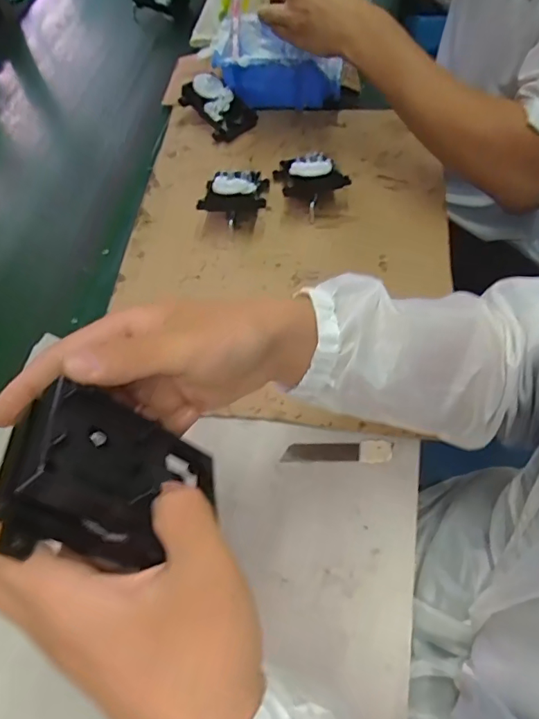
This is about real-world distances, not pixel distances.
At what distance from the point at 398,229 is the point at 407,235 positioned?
13 mm

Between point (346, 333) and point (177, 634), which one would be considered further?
point (346, 333)

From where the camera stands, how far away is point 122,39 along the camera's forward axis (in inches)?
41.24

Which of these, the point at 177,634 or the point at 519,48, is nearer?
the point at 177,634

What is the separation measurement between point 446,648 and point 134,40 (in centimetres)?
121.1

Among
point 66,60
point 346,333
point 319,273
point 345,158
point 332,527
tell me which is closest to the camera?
point 346,333

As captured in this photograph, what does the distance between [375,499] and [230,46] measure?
0.702 m

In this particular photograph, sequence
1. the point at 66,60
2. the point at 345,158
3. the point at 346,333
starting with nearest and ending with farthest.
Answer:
the point at 346,333 → the point at 345,158 → the point at 66,60

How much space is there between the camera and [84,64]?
3.640 feet

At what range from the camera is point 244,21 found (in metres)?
0.745

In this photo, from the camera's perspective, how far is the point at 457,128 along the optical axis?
0.498 m

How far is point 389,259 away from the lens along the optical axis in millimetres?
558

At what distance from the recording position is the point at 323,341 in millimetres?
297

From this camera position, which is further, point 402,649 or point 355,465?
point 355,465

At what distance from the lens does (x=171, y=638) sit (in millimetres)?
181

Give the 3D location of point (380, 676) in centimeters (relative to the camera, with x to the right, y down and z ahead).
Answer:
(7.8, 22.5, 33.9)

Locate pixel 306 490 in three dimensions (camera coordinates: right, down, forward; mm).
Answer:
(33, 117, 426)

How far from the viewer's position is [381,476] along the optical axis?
1.399ft

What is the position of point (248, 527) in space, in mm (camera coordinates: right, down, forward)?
(-18, 143, 408)

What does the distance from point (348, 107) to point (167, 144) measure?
0.282 metres

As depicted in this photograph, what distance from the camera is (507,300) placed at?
367 mm

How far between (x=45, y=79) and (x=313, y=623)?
1.326m

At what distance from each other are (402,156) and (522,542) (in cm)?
51.5
